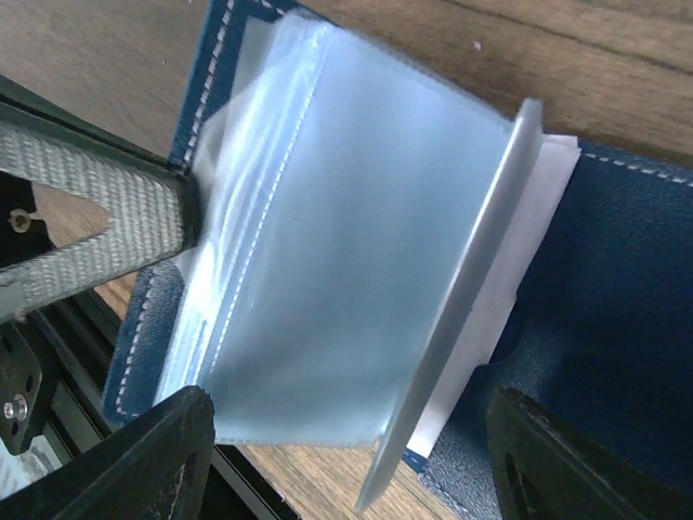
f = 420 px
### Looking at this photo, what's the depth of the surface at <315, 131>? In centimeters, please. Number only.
8.2

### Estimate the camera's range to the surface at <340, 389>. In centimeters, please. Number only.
11.1

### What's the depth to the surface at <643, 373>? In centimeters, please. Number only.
10.2

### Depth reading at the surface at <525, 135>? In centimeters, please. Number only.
10.0

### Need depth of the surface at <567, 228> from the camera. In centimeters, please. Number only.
11.0

